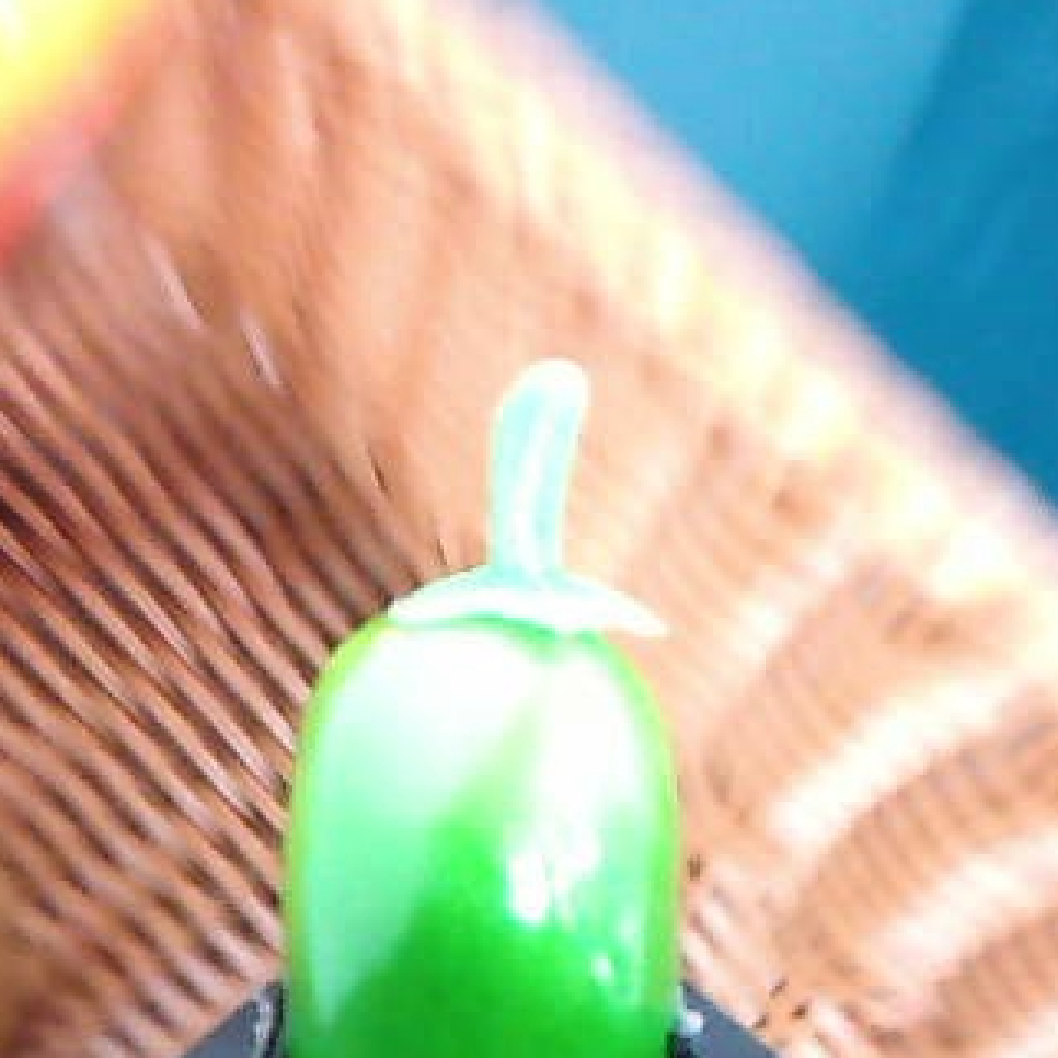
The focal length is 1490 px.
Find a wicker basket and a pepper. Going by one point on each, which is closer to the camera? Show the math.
Wicker basket: pixel (987, 895), depth ≈ 17.7 cm
Pepper: pixel (484, 803), depth ≈ 9.9 cm
Comparison: 9.9 < 17.7
Closer: pepper
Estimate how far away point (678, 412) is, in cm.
17.2
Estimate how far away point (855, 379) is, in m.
0.17
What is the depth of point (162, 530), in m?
0.22
